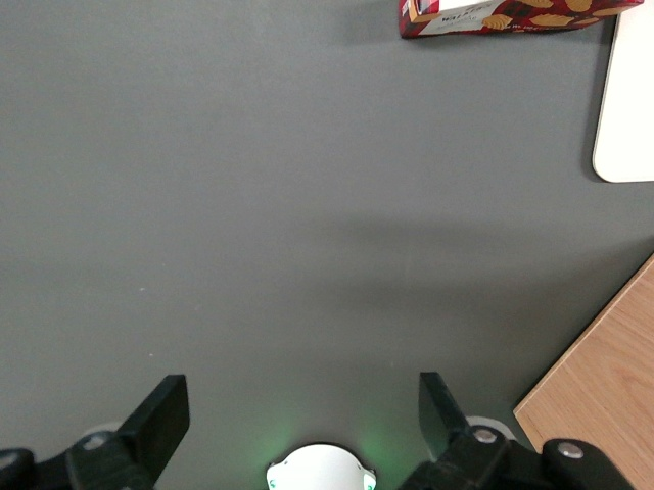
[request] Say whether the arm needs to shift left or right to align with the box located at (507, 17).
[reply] Right for the box located at (507, 17).
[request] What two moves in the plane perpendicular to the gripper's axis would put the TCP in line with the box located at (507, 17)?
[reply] It's 20.5 centimeters right and 25.6 centimeters up in the gripper's frame.
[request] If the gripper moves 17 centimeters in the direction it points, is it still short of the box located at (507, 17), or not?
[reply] Yes
